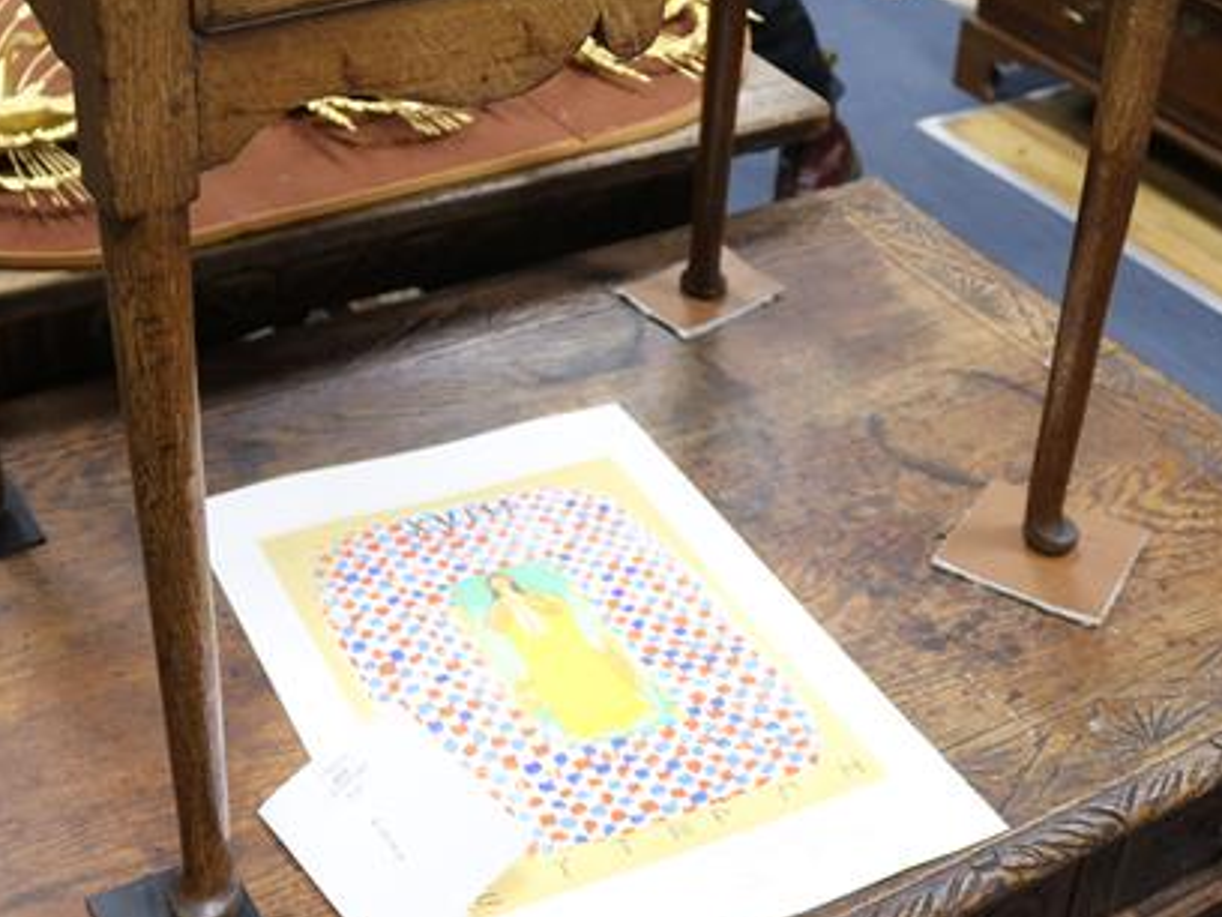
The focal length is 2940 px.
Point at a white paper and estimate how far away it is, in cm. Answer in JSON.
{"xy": [732, 579], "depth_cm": 197.1}
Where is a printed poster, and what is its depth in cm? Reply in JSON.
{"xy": [588, 681], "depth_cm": 188.1}
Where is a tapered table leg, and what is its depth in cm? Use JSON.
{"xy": [175, 549], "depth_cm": 157.4}
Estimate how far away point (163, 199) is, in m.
1.499
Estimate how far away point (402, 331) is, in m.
2.221
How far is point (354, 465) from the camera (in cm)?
205.5
